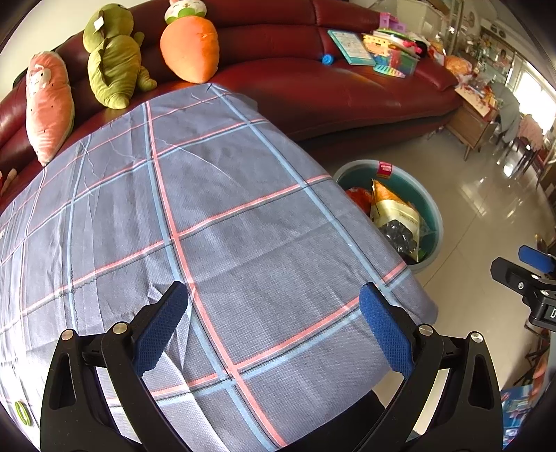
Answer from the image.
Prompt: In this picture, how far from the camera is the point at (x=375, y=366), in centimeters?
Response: 15.1 cm

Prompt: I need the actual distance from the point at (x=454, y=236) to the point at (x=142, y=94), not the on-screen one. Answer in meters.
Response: 1.533 m

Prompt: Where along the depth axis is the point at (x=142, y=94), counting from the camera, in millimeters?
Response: 575 mm

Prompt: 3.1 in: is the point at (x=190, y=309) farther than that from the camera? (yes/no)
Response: Yes

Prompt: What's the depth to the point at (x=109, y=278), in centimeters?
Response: 18.7 cm

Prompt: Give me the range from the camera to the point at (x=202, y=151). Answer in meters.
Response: 0.295 m

